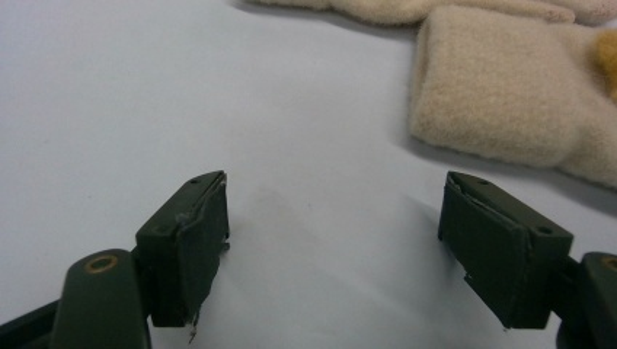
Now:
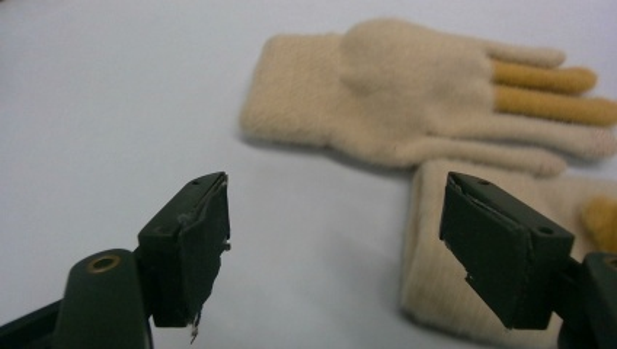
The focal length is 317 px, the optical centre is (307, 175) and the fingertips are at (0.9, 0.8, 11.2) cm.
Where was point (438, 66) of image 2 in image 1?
out of view
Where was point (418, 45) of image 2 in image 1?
out of view
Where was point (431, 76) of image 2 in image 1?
out of view
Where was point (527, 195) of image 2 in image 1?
[539, 36]
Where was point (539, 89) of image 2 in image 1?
out of view
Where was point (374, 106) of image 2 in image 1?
out of view
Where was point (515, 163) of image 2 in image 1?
[525, 9]
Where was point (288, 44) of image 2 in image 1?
out of view
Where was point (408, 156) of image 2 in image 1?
[414, 5]
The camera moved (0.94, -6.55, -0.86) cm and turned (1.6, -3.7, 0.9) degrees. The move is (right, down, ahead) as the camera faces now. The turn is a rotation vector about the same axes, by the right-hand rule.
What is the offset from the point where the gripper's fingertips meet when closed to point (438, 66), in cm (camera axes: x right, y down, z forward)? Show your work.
Same point in image 1: out of view, so can't triangulate
Estimated depth ≈ 16.5 cm
Right of the camera = (x - centre x) × depth / focal length = (438 - 307) × 16.5 / 317 = 6.8 cm
Down from the camera = (y - centre y) × depth / focal length = (66 - 175) × 16.5 / 317 = -5.7 cm
Offset = (right, down, depth) - fingertips = (6.8, -5.7, 16.5) - (0.9, 0.8, 11.2) = (5.9, -6.5, 5.3) cm
Would the fingertips close on that exact spot? no
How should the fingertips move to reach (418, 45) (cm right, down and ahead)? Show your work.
Same point in image 1: out of view, so can't triangulate
Estimated depth ≈ 16.8 cm
Right of the camera = (x - centre x) × depth / focal length = (418 - 307) × 16.8 / 317 = 5.9 cm
Down from the camera = (y - centre y) × depth / focal length = (45 - 175) × 16.8 / 317 = -6.9 cm
Offset = (right, down, depth) - fingertips = (5.9, -6.9, 16.8) - (0.9, 0.8, 11.2) = (5.0, -7.7, 5.6) cm
Would the fingertips close on that exact spot? no
